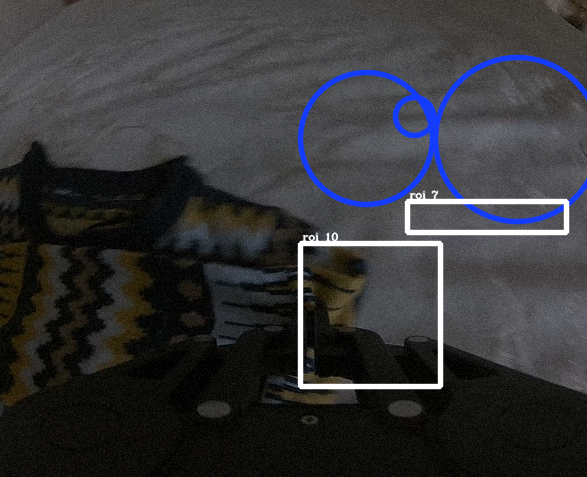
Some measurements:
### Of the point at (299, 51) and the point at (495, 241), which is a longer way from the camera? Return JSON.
{"answer": "point at (299, 51)"}

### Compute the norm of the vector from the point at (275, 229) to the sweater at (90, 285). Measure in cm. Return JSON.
{"answer_cm": 12}

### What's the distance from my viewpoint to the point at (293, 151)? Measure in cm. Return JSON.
{"answer_cm": 23}

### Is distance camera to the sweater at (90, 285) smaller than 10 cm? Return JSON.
{"answer": false}

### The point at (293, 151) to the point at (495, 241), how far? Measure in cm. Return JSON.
{"answer_cm": 16}

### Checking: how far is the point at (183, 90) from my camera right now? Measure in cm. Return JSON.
{"answer_cm": 29}

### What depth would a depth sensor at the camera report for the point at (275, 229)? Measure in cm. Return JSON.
{"answer_cm": 19}

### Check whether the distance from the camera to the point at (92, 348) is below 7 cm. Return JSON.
{"answer": false}

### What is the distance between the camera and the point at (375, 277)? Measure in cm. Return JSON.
{"answer_cm": 18}

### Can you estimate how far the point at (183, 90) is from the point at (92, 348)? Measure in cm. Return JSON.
{"answer_cm": 25}

